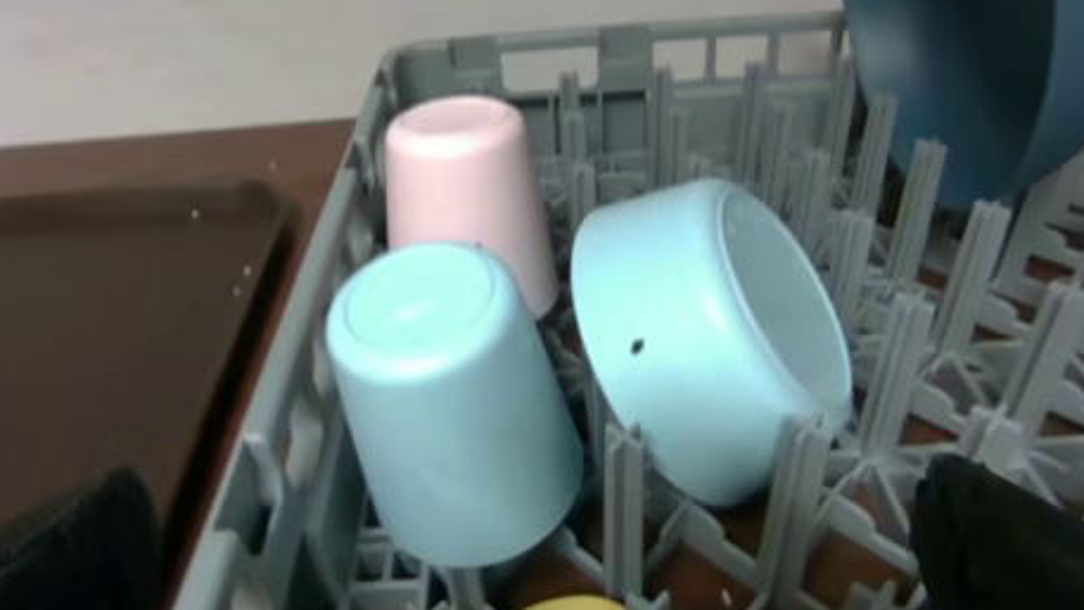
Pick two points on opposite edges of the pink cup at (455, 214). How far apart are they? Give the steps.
Actual size ≈ 6.3 cm
Opposite edges: (386, 227), (540, 198)
Apparent size = √((540 − 386)² + (227 − 198)²) = 157 px
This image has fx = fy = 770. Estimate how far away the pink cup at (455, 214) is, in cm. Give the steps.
Distance from the camera = focal length × actual size / apparent size = 770 × 6.3 / 157 = 30.9 cm
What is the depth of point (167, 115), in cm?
62.3
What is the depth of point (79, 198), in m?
0.528
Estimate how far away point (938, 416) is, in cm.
31.2
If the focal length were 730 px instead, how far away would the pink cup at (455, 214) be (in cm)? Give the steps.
Distance from the camera = focal length × actual size / apparent size = 730 × 6.3 / 157 = 29.3 cm
